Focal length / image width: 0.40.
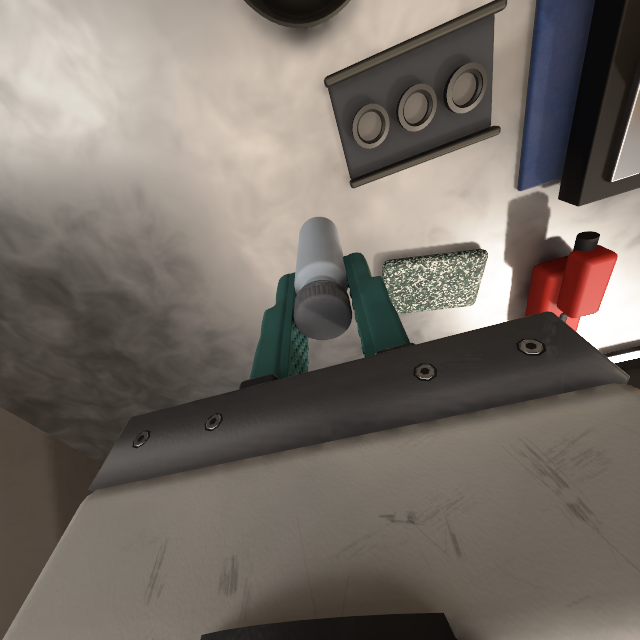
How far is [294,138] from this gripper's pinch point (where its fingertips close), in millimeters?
220

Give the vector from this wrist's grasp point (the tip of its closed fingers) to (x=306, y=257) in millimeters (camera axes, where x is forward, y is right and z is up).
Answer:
(-19, -9, 8)

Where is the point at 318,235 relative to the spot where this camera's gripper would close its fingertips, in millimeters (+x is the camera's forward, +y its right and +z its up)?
(-3, -3, 23)

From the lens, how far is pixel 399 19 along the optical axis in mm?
240

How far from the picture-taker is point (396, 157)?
29.5 centimetres

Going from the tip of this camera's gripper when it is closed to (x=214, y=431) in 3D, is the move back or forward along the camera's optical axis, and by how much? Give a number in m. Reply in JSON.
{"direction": "back", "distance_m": 0.087}

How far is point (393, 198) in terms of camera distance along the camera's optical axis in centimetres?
33.0

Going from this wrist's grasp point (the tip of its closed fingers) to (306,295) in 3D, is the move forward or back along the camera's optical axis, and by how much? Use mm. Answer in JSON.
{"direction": "back", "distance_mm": 43}

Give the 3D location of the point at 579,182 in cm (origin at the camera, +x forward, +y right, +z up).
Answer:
(28.9, 27.1, 14.4)

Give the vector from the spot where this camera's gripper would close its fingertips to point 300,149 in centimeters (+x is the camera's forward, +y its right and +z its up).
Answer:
(14.5, -2.3, 16.1)

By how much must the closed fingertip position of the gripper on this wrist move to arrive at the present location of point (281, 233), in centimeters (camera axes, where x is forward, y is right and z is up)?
(20.0, -5.1, 8.8)

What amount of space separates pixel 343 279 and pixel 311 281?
1.6 centimetres

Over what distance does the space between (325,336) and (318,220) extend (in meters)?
0.08

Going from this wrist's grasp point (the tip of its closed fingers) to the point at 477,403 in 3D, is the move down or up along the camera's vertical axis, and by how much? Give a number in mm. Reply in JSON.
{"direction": "down", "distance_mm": 37}

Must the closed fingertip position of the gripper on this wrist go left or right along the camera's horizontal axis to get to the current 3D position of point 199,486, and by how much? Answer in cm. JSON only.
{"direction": "left", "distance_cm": 2.6}

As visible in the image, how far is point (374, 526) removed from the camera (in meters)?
0.04

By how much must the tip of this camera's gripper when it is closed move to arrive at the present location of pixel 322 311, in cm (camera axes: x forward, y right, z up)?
(-4.2, -0.1, -1.9)

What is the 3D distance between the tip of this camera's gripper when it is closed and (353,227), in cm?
22.4

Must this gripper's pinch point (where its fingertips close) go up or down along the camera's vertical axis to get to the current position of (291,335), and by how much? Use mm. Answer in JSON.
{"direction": "down", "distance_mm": 28}

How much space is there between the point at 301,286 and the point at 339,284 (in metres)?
0.02
